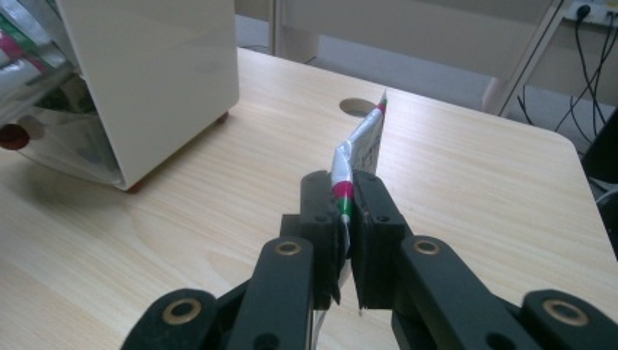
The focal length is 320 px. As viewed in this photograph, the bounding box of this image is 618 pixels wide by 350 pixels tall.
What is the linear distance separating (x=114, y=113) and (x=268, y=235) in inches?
5.10

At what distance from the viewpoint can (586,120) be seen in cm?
156.7

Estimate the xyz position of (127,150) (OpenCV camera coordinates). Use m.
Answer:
(-0.125, -0.016, 0.218)

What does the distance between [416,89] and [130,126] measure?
73.75 inches

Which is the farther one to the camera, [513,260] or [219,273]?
[513,260]

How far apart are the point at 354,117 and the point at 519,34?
4.096ft

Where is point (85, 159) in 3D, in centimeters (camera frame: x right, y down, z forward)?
(-15.1, -1.0, 21.3)

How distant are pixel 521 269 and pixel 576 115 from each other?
6.034ft

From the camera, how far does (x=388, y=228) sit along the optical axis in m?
0.074

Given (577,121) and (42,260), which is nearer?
(42,260)

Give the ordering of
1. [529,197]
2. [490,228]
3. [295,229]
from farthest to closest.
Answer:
[529,197]
[490,228]
[295,229]

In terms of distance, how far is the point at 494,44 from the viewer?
128.3 centimetres

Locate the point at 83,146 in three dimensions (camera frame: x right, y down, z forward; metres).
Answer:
(-0.146, -0.018, 0.205)

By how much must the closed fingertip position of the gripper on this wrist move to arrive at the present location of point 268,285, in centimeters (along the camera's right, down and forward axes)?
(-1.6, 1.4, -5.4)

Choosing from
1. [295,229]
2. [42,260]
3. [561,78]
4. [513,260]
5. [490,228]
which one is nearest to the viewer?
[295,229]

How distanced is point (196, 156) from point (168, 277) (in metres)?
0.124

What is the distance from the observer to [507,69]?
1315 mm

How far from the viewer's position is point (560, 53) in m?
1.209

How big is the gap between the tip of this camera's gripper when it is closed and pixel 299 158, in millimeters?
194

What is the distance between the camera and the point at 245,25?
201.8cm

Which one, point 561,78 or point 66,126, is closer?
point 66,126

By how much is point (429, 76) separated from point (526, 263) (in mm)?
2022

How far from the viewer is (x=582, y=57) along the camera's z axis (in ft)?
3.854

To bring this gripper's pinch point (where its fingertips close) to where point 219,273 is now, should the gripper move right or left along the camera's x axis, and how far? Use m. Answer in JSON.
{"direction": "left", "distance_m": 0.067}

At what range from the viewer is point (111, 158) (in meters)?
0.217

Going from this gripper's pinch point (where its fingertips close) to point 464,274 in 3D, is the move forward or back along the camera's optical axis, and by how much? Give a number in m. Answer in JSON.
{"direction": "back", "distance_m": 0.052}

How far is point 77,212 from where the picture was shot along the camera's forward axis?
23.3cm
